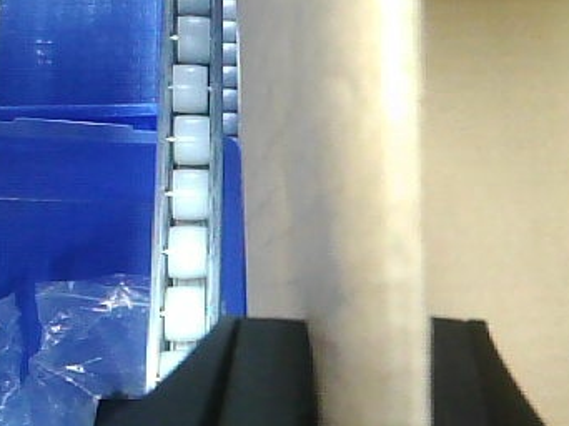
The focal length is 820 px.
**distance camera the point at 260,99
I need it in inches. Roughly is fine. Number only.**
6

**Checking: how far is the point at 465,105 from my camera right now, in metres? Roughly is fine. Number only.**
0.33

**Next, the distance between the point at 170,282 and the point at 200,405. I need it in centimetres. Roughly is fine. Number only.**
39

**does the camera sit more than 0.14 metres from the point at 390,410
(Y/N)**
N.

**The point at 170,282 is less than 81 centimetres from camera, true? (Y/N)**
Y.

